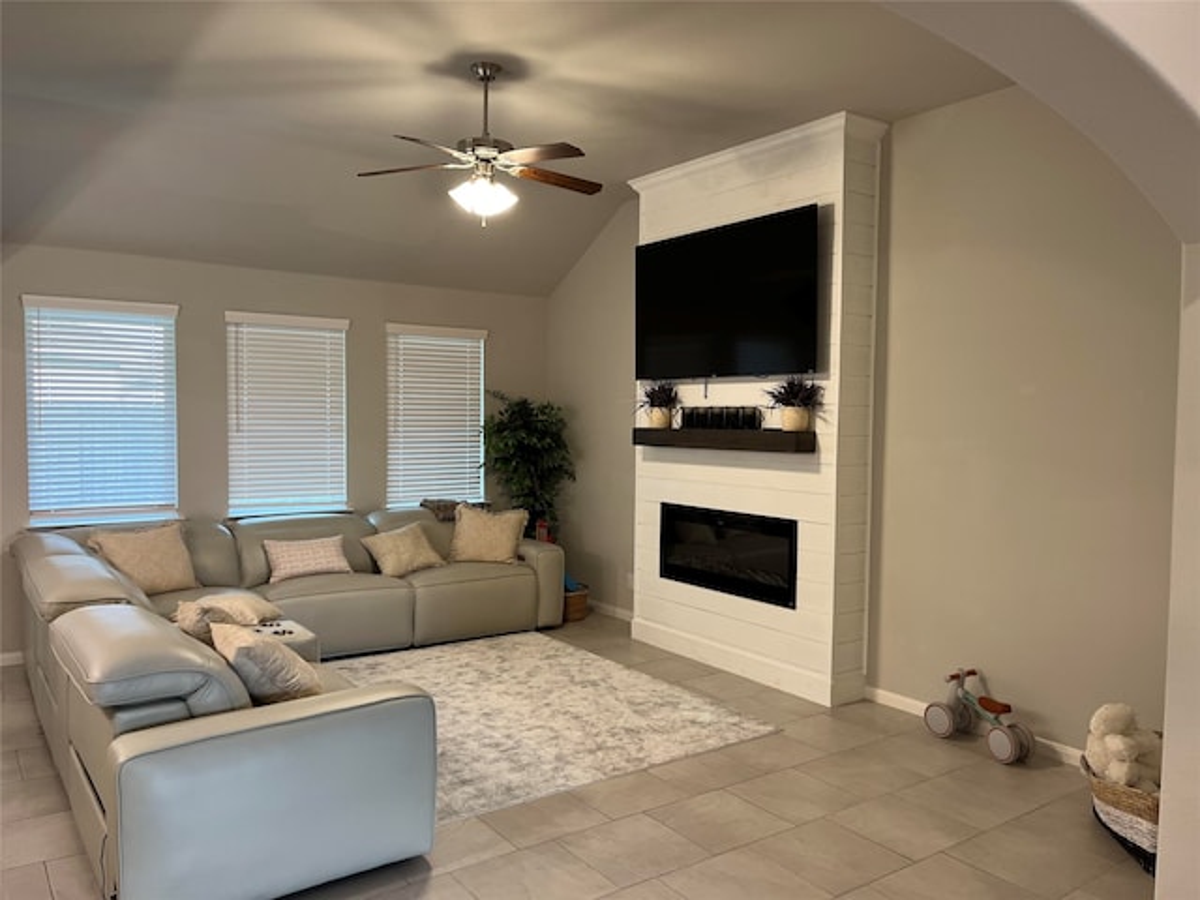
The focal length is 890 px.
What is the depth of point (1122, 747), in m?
3.242
